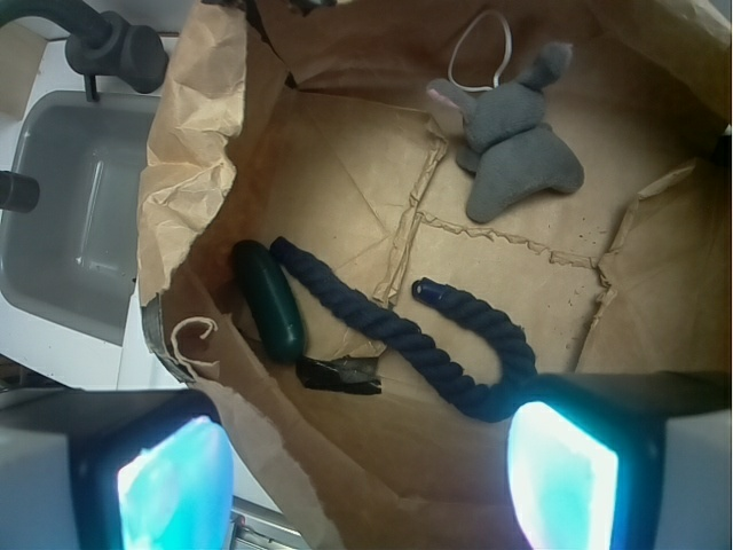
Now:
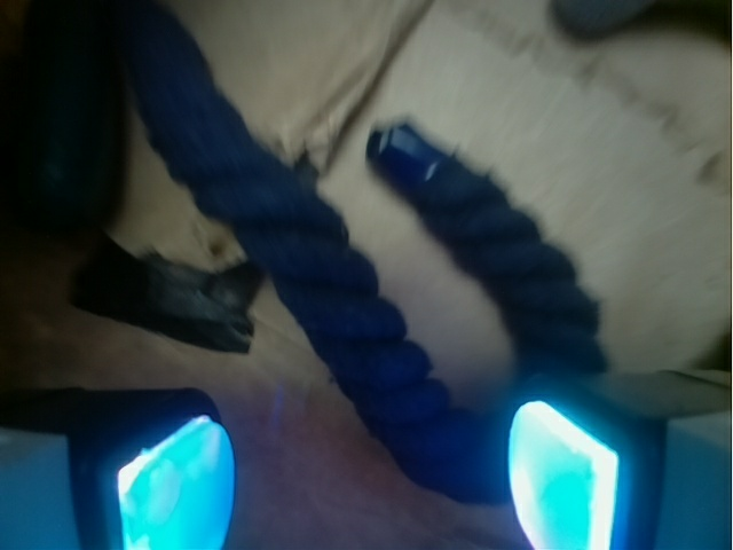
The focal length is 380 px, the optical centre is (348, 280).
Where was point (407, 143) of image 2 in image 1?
[429, 286]
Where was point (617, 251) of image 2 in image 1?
[525, 302]
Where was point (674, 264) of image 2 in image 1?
[551, 300]
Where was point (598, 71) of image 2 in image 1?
[494, 232]
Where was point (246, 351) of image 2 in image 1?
[380, 391]
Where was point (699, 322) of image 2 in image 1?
[572, 320]
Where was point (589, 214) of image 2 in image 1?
[508, 291]
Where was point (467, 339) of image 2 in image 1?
[476, 356]
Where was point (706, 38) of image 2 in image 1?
[538, 200]
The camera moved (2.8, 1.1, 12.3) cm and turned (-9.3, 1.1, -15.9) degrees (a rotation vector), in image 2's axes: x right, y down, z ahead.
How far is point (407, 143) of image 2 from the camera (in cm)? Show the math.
In image 1: (429, 286)
Lens distortion: small
Without the rotation = (429, 286) rotated by (9.3, -1.1, 15.9) degrees = (426, 246)
Shift in y = 246 − 143 = 103 px
Pixels from centre = 246 − 280 = -34 px
Depth = (focal length × move down − pixels from centre × move ahead) ÷ shift = (380 × 1.1 − (-34) × 12.3) ÷ 103 = (418 − (-418.2)) ÷ 103 = 836.2 ÷ 103 = 8.1 cm
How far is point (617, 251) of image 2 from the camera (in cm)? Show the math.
In image 1: (525, 302)
Lens distortion: too large to triangulate
Depth by eye ≈ 8.4 cm
